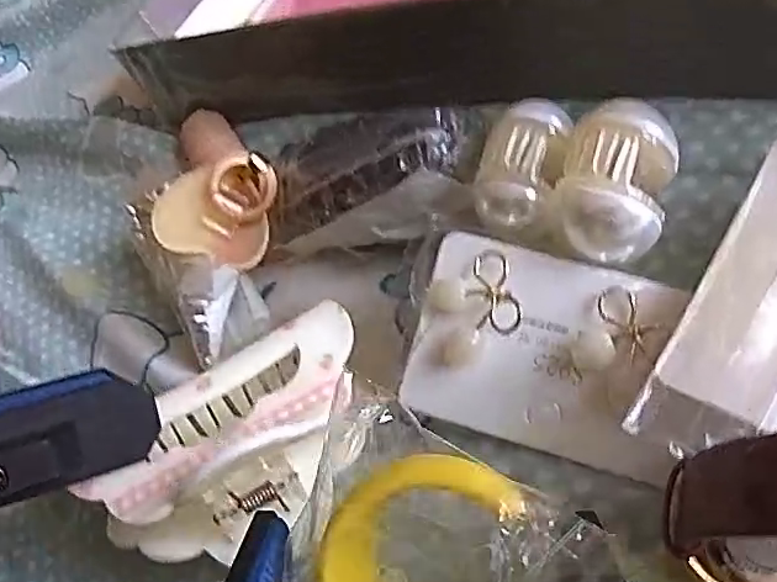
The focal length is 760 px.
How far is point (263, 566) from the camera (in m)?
0.10
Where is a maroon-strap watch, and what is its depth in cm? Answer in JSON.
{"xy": [776, 517], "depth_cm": 8.6}
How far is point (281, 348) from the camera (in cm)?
16.5
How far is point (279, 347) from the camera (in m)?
0.17
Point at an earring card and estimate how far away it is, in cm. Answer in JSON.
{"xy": [523, 389], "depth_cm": 15.6}
